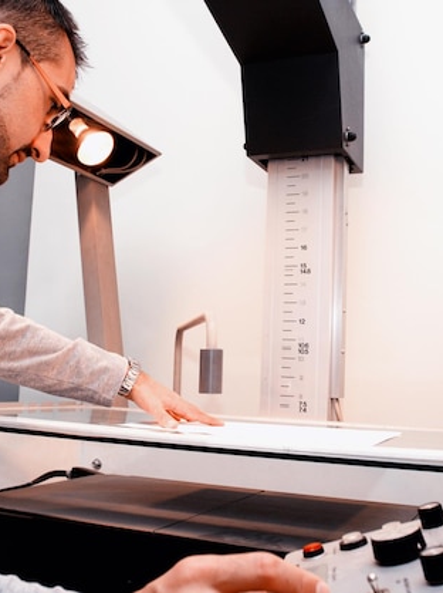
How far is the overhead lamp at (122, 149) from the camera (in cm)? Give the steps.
Edge pixels: (73, 103), (160, 156)
Physical size: about 23.4 cm
Size in the image = sqrt((160 - 73)^2 + (156 - 103)^2) = 102 px
Focal length: about 620 px
Distance = focal length * physical size / size in the image = 620 * 23.4 / 102 = 142.2 cm
